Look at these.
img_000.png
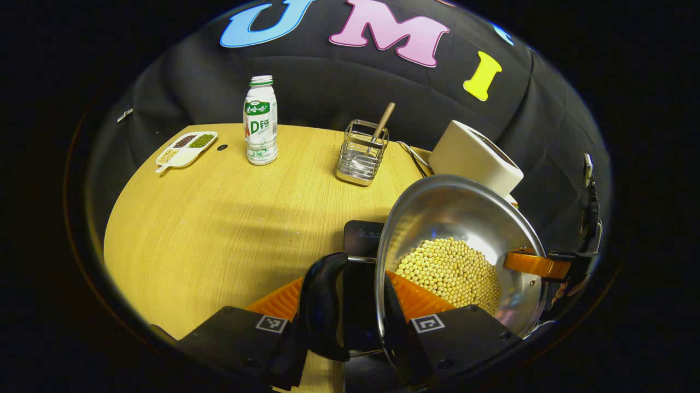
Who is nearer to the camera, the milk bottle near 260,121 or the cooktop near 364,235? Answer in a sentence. Pretty sure it's the cooktop.
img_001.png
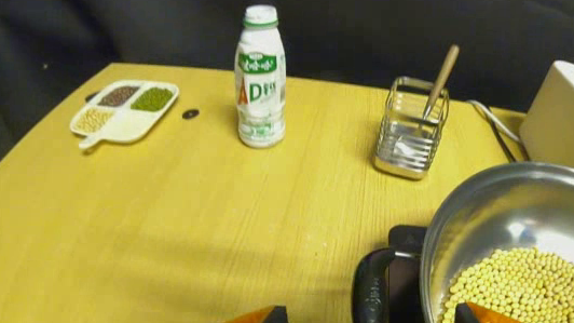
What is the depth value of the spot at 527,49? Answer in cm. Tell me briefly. Maybe 55.8 cm.
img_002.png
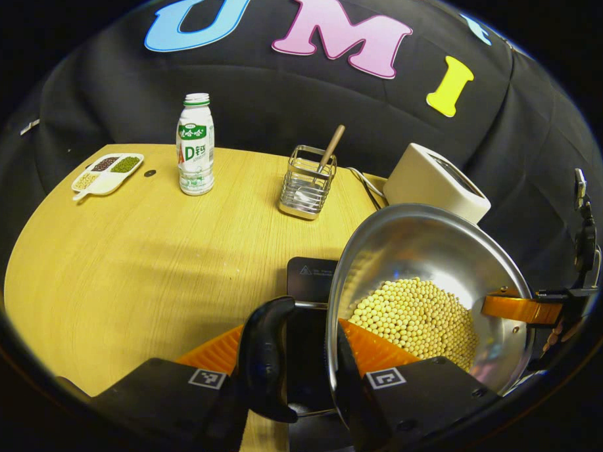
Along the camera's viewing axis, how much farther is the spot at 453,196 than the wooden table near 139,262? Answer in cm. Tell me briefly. by 5.1 cm
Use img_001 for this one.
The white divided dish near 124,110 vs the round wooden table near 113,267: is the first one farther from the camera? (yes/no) Yes.
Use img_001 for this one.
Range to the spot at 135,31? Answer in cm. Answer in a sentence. It's about 66.4 cm away.
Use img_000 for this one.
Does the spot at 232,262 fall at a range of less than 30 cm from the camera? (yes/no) Yes.
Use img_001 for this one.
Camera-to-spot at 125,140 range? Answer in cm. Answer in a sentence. The spot at 125,140 sits about 47.3 cm away.
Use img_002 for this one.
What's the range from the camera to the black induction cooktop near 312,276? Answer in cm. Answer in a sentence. I'd estimate 22.2 cm.
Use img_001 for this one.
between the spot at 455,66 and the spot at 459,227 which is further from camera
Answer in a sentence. The spot at 455,66, it's more distant.
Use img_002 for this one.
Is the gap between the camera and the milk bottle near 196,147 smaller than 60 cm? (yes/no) Yes.
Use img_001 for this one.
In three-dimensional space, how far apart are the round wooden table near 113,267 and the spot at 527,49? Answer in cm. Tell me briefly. 82.6 cm or so.
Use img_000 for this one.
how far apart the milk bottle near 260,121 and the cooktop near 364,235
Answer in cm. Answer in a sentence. It comes to 27.0 cm.
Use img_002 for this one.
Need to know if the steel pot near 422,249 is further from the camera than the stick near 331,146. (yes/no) No.
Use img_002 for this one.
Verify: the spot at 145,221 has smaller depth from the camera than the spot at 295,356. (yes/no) No.
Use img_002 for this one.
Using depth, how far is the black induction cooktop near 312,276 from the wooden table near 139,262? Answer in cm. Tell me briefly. ~23.6 cm
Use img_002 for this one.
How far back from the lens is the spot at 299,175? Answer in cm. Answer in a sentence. That's 35.1 cm.
